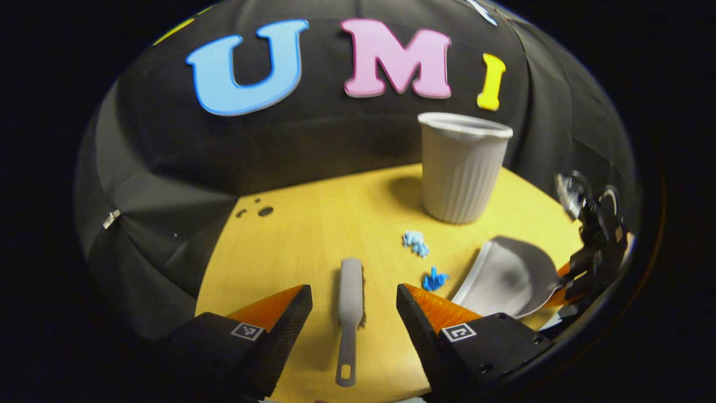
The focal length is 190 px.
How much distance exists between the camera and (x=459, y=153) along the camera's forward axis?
30.2 cm

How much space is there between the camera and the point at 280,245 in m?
0.41

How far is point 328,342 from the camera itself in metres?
0.21

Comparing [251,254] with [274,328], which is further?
[251,254]

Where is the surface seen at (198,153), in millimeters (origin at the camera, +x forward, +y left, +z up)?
(379, 452, 157)

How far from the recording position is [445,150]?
0.32 meters

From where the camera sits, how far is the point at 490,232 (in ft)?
1.32

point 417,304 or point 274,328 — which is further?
point 417,304

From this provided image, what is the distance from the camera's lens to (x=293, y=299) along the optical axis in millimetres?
111

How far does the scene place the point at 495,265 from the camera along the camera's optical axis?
29.8 centimetres

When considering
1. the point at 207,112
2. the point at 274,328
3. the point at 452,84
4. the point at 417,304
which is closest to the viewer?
the point at 274,328

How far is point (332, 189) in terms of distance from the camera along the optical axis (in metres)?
0.63

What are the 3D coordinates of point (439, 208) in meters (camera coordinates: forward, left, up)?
(0.420, -0.193, -0.018)

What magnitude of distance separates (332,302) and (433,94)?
0.64 meters

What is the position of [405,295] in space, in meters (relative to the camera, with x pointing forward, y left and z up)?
(0.121, -0.035, -0.078)

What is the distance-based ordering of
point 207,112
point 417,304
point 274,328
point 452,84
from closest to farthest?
1. point 274,328
2. point 417,304
3. point 207,112
4. point 452,84

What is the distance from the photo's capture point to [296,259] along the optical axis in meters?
0.38

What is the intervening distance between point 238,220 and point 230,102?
1.289 feet

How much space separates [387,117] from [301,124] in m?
0.24

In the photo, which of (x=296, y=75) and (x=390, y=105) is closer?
(x=296, y=75)

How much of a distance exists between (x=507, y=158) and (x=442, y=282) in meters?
0.82

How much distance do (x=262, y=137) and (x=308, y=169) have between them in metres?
0.18

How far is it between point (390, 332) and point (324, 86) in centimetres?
59.5
